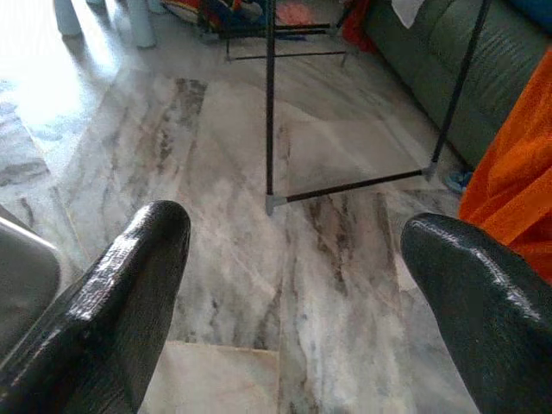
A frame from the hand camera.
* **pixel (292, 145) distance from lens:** 42.9 in
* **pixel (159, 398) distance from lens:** 26.6 in
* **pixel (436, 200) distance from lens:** 42.5 in
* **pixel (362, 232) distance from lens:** 37.9 in
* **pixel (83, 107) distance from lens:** 40.8 in
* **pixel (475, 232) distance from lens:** 3.2 in
